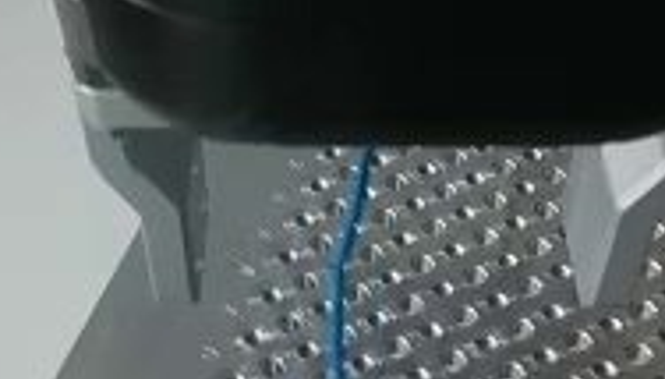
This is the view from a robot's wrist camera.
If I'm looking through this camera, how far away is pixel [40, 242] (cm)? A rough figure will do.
134 centimetres

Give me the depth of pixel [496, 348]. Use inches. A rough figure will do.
15 inches

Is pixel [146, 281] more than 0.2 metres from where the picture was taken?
yes

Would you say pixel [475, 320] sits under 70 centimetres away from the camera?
yes

